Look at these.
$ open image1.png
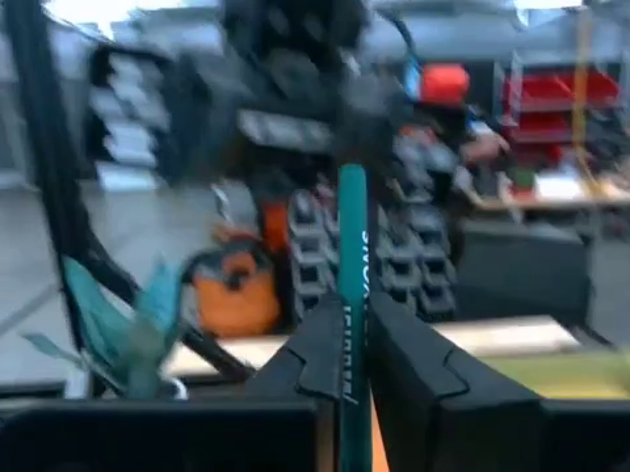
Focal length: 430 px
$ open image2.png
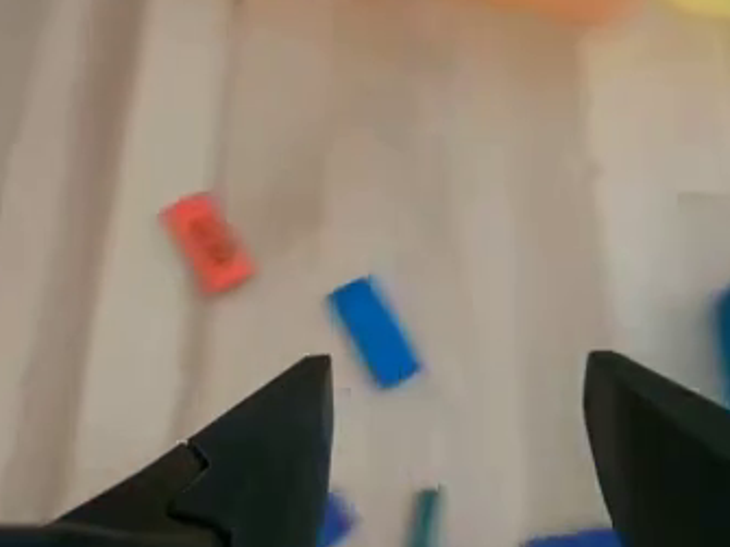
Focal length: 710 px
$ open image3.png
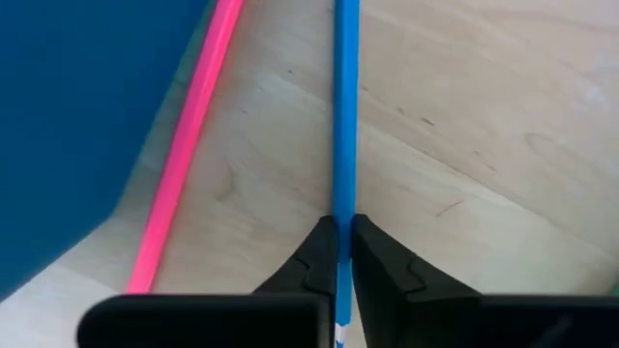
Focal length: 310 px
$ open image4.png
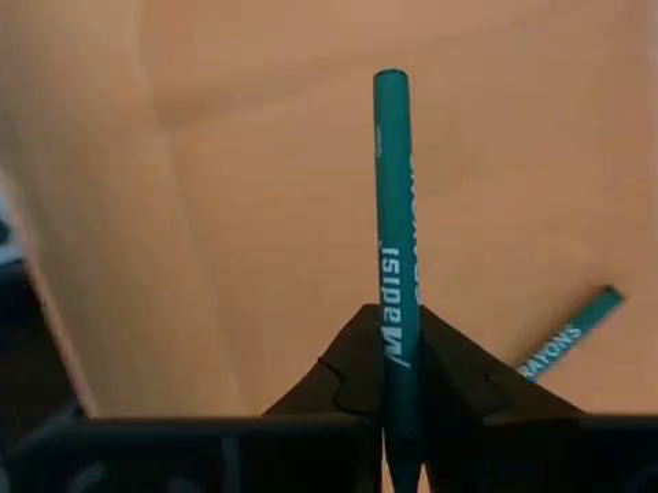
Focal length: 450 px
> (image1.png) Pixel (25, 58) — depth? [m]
0.439
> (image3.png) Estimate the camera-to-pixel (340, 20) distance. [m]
0.092
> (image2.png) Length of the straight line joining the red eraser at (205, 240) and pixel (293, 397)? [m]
0.234
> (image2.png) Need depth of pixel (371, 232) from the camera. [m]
0.332
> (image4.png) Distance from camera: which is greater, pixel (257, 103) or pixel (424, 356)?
pixel (257, 103)
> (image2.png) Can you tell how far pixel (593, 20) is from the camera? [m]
0.392
